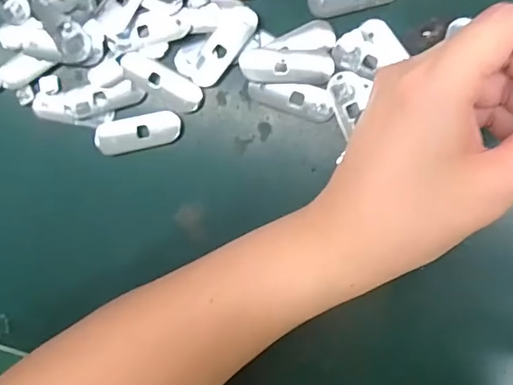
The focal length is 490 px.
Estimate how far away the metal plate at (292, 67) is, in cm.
27.1
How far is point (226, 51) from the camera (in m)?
0.273
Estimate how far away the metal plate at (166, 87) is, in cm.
28.3
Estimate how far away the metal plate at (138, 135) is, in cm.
28.3
